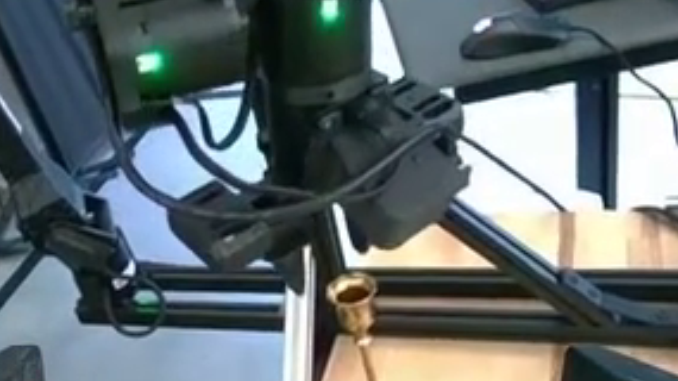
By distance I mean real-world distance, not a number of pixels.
Operator: Length of the straight line joining the spot at (x=448, y=332) and the spot at (x=48, y=203)?
Robot: approx 15 inches
Operator: Of the spot at (x=588, y=334) and the spot at (x=396, y=41), which one is farther from the camera?
Robot: Looks like the spot at (x=396, y=41).
Operator: The spot at (x=360, y=39) — depth?
Robot: Looks like 15 inches.
Operator: Under 35 inches from the camera, the spot at (x=448, y=332)?
Robot: Yes
Operator: Work out how far the spot at (x=396, y=41) is from the spot at (x=588, y=334).
Robot: I get 23 inches.
Operator: How much distance separates the camera from the spot at (x=619, y=96)?
Robot: The spot at (x=619, y=96) sits about 64 inches away.
